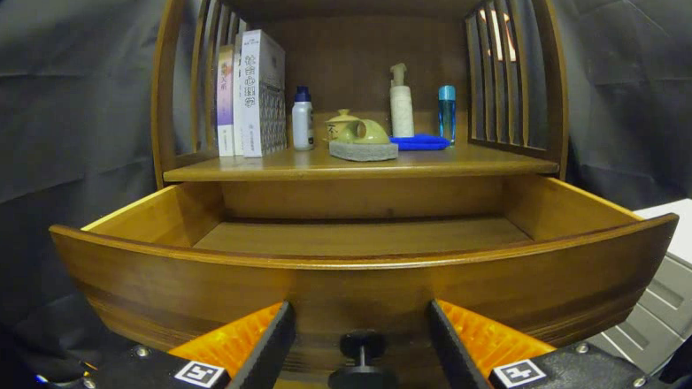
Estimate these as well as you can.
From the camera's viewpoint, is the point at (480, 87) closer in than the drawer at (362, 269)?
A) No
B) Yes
A

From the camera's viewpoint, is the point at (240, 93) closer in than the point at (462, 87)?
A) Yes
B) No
A

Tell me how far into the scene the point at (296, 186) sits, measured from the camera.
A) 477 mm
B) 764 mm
A

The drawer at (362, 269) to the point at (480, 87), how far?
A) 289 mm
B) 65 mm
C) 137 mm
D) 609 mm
D

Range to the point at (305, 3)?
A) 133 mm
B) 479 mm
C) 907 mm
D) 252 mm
B

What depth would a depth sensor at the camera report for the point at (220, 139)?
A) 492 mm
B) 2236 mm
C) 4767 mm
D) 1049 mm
A

